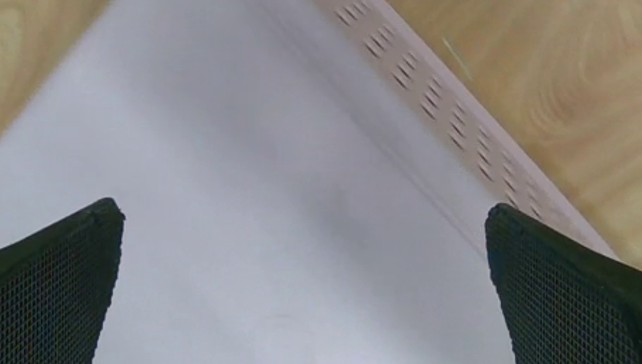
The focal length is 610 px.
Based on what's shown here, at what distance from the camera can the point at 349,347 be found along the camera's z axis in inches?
9.01

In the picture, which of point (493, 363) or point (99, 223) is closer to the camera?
point (99, 223)

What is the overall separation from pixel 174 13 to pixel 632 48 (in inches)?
7.37

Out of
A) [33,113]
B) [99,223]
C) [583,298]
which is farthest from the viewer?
[33,113]

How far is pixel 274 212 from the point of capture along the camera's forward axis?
21.4cm

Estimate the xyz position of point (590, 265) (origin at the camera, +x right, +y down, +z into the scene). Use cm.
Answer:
(4.4, 1.4, 10.2)

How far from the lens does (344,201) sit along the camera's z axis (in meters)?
0.208

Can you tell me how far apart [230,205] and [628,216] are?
18.0cm

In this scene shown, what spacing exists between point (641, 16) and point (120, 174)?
0.712 ft

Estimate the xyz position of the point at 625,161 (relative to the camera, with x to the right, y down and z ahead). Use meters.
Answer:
(0.133, -0.009, 0.269)

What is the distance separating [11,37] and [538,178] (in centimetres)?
26.9

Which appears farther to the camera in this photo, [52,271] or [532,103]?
[532,103]

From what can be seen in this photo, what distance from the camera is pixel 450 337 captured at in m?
0.219

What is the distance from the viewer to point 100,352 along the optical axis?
9.94 inches

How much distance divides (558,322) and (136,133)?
0.515ft

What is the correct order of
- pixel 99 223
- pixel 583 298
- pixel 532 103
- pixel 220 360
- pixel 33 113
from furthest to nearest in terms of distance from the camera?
pixel 532 103 > pixel 220 360 > pixel 33 113 > pixel 99 223 > pixel 583 298

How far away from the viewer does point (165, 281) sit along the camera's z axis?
235 mm

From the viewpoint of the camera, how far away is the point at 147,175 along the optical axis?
22.0 cm

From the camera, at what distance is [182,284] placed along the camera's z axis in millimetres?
234

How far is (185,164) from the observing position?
215 mm

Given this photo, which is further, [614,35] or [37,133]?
[614,35]

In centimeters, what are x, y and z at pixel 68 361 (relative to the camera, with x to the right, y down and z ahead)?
(-4.8, 3.4, 11.7)

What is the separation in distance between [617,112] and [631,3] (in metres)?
0.046
